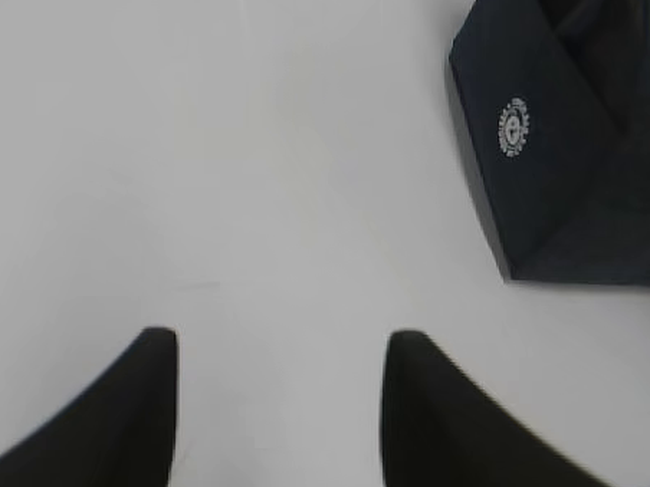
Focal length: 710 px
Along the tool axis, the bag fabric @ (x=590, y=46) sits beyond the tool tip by 259 mm.
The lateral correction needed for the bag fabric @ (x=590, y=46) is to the right.
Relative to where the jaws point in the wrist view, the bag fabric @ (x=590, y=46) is 7 mm up.
